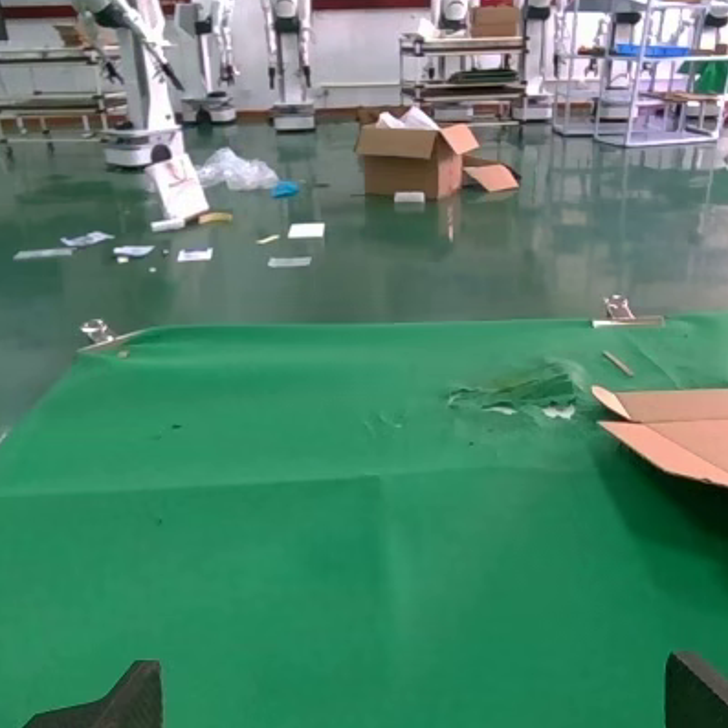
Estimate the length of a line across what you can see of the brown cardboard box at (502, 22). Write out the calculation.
Actual span ≈ 31.2 cm
Opposite edges: (474, 22), (519, 22)
Span in the image = 519 - 474 = 45 px
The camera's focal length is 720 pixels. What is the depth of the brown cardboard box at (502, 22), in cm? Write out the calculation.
Distance from the camera = focal length × actual span / span in the image = 720 × 31.2 / 45 = 499.2 cm
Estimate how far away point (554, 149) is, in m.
4.917
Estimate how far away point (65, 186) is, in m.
4.417
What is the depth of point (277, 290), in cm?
293.6
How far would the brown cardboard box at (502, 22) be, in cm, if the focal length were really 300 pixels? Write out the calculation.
Distance from the camera = focal length × actual span / span in the image = 300 × 31.2 / 45 = 208.0 cm
